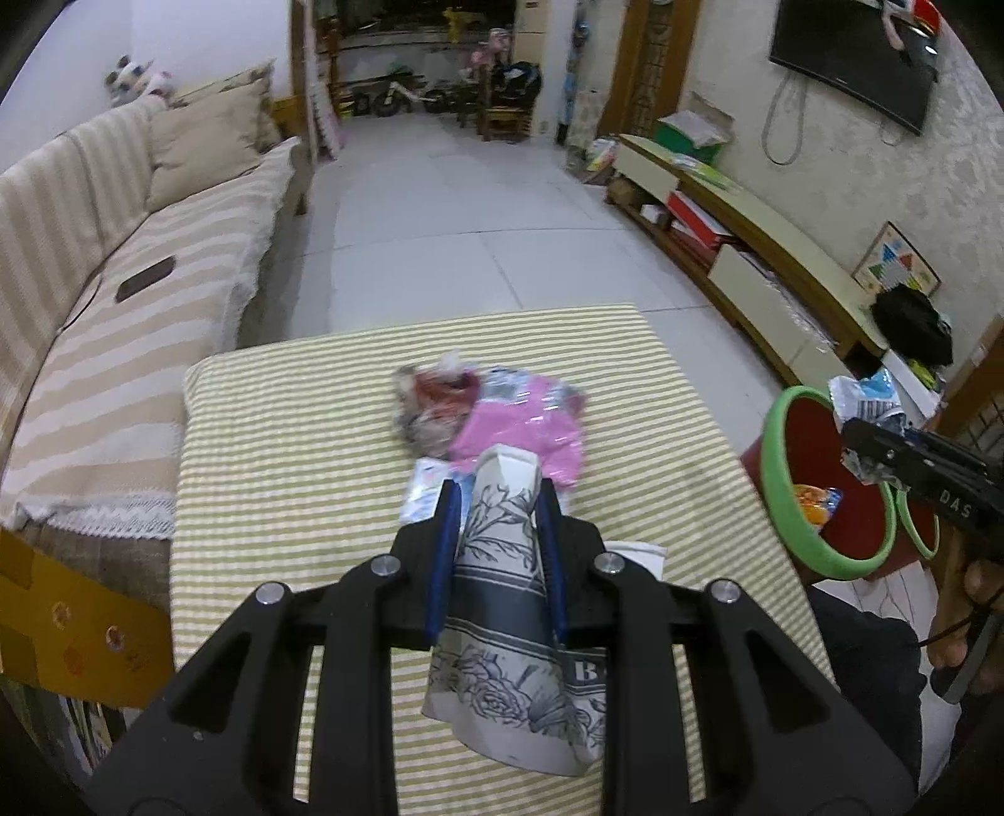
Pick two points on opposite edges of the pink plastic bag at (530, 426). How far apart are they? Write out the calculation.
Physical span ≈ 7.2 cm
Opposite edges: (469, 416), (582, 436)
Apparent span = √((582 − 469)² + (436 − 416)²) = 115 px
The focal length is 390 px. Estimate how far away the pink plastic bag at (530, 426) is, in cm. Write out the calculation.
Distance = focal length × physical span ÷ apparent span = 390 × 7.2 ÷ 115 = 24.4 cm
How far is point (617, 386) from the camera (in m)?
0.38
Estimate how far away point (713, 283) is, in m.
1.26
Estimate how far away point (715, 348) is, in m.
1.15
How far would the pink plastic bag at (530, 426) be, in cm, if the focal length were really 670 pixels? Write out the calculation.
Distance = focal length × physical span ÷ apparent span = 670 × 7.2 ÷ 115 = 41.9 cm
